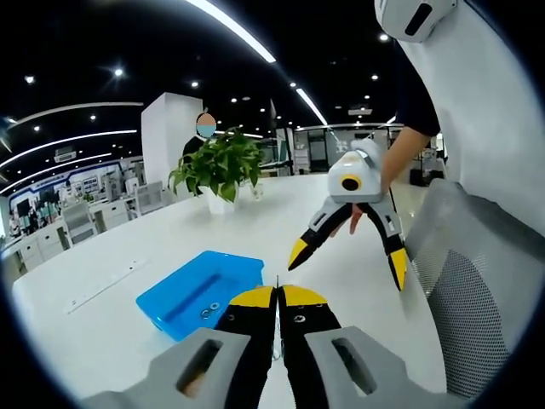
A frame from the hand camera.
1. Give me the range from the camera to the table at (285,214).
Approx. 63.3 cm.
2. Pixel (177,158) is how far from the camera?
Approx. 290.5 cm.
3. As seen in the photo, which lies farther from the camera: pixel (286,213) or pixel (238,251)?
Pixel (286,213).
